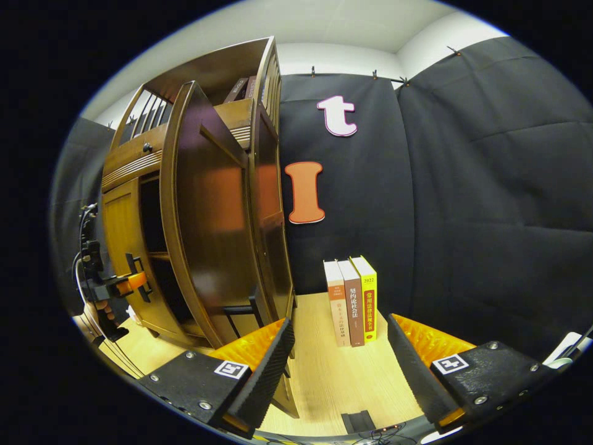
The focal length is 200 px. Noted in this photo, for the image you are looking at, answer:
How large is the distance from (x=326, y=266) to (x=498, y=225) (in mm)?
643

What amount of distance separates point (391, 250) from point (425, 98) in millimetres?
982

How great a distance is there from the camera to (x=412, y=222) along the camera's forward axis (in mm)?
893

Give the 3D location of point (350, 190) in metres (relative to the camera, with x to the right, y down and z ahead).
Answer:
(0.254, -0.178, 0.906)

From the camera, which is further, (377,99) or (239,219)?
(377,99)

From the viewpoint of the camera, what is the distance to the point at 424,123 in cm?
74.9

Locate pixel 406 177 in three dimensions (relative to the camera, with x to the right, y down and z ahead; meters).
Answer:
(0.559, -0.272, 0.881)

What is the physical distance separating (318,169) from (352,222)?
33.5cm

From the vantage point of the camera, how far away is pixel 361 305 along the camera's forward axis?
450 mm

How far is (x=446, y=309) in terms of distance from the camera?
664 millimetres

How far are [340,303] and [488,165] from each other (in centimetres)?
75.6

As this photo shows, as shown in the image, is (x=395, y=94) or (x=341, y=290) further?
(x=395, y=94)

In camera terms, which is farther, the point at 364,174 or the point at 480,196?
the point at 364,174

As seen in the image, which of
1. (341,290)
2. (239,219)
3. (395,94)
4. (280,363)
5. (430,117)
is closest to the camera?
(280,363)

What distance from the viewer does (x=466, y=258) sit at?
57.8 centimetres

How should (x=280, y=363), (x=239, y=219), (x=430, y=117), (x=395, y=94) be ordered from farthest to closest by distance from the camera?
(x=395, y=94)
(x=430, y=117)
(x=239, y=219)
(x=280, y=363)

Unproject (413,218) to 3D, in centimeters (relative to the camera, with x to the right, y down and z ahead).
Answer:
(60.2, -2.7, 89.3)

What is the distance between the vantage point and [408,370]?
66 mm

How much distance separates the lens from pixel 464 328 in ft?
1.686

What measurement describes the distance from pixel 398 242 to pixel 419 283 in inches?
12.00

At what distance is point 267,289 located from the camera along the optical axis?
417 mm

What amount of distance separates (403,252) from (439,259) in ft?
0.678

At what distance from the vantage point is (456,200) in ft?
2.052
